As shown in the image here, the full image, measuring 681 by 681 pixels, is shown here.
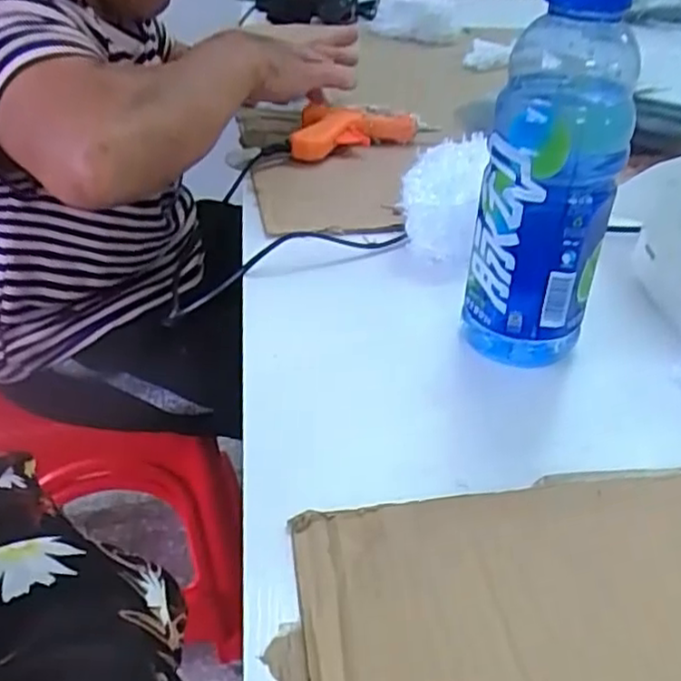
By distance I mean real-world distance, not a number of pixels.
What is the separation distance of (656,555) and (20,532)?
0.819ft

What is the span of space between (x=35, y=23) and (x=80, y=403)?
40.2 centimetres

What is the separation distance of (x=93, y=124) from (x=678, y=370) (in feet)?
1.437

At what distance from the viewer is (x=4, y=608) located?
0.725ft

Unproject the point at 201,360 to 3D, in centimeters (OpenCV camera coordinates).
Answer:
(-16.7, 2.4, 85.7)

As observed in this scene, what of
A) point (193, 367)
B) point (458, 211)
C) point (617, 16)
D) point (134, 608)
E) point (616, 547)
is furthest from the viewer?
point (193, 367)

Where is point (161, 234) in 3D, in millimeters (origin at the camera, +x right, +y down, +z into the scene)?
(-193, -115, 774)

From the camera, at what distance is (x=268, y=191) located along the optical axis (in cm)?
63.6

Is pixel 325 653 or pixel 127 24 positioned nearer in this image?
pixel 325 653

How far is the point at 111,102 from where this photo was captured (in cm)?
53.5

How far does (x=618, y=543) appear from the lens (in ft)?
0.971

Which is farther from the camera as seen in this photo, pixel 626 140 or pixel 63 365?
pixel 63 365

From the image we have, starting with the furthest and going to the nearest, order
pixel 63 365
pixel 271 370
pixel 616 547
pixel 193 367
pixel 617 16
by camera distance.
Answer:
pixel 193 367
pixel 63 365
pixel 271 370
pixel 617 16
pixel 616 547

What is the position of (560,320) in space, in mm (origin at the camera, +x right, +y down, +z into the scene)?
(126, -11, 399)

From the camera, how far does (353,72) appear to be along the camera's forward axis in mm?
828

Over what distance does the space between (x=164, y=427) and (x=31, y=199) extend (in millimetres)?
290

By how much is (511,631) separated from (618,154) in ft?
0.778

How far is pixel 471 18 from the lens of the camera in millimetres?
1248

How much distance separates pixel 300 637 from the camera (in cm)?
26.5

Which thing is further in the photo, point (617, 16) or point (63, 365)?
point (63, 365)

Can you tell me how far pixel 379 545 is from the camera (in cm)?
29.9

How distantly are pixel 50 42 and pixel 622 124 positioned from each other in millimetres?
429

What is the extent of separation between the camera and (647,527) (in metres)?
0.306
